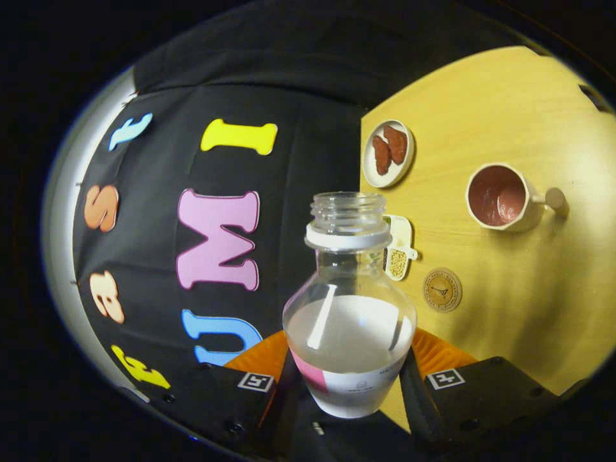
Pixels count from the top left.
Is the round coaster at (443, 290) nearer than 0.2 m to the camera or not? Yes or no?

no

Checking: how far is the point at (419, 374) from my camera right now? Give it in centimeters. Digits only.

6

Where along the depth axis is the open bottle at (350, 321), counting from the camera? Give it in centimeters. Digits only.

7

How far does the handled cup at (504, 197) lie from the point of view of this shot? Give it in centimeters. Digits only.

21

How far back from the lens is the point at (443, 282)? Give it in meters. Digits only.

0.33

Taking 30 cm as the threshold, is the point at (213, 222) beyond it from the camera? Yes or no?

yes

